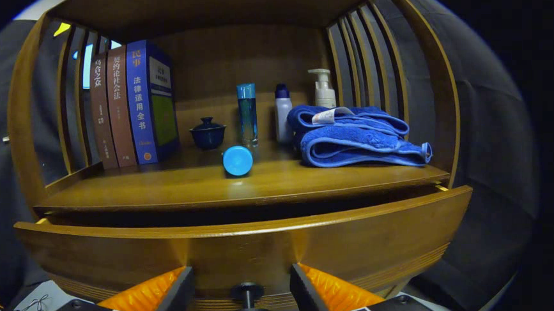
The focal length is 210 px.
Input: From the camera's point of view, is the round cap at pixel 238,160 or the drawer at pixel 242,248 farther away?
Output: The round cap.
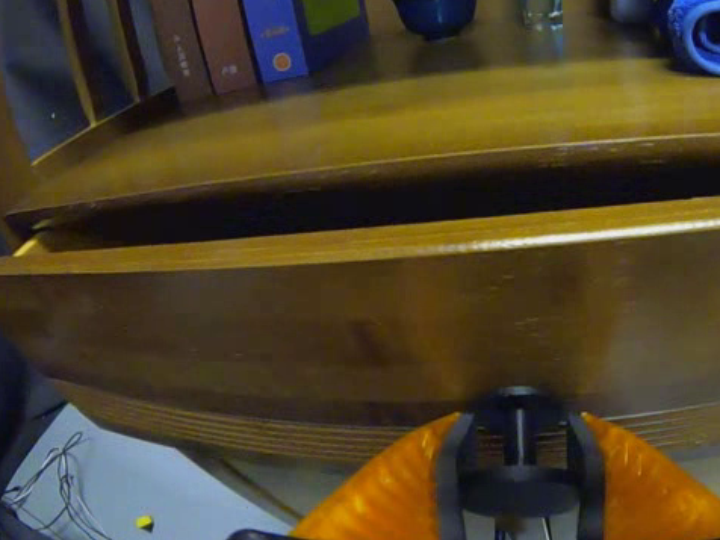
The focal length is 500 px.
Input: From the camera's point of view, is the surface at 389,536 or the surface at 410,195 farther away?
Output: The surface at 410,195.
